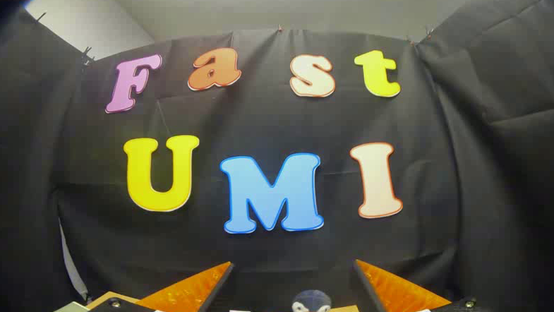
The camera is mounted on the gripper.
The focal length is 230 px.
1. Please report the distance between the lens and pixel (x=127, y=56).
39.9 in
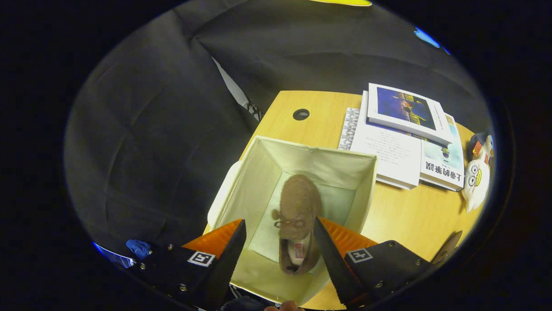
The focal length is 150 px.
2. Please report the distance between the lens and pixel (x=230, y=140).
33.7 in
